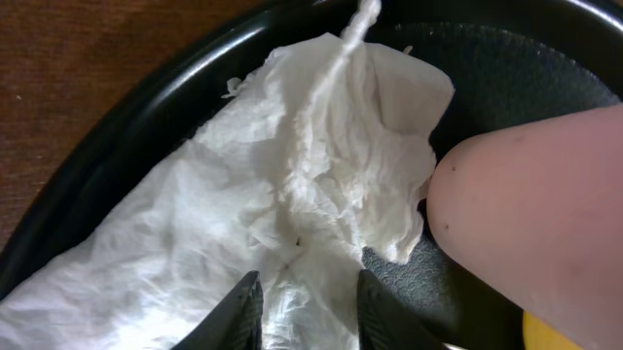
Reaching the shallow black tray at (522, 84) means the fingers travel 0.101 meters right, 0.046 meters up and 0.083 meters forward.
